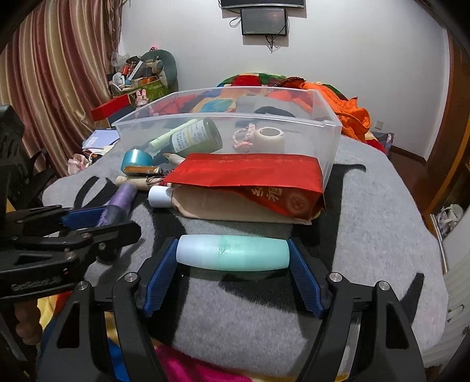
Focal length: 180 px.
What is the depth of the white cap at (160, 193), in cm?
15.7
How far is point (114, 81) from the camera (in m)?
1.413
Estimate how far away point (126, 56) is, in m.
1.377
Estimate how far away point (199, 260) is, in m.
0.103
